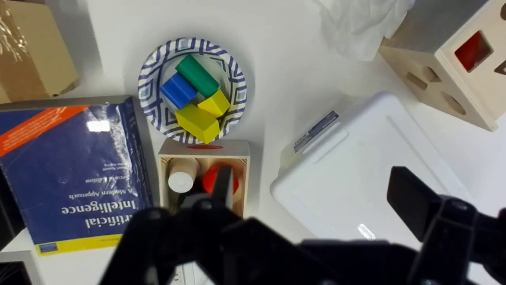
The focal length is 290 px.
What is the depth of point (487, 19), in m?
0.317
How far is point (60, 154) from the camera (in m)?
0.397
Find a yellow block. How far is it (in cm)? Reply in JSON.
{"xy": [197, 121], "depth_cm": 40.4}
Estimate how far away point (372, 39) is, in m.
0.402
